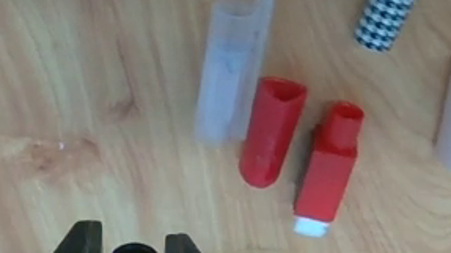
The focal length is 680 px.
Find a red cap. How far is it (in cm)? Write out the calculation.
Pixel: (278, 98)
Endpoints: (256, 185), (285, 79)
Size in pixels = √((285 − 256)² + (185 − 79)²) = 110 px
True size ≈ 3.1 cm
Distance = focal length × true size ÷ size in pixels = 680 × 3.1 ÷ 110 = 19.2 cm
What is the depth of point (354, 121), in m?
0.175
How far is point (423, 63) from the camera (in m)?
0.172
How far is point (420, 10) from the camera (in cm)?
16.4
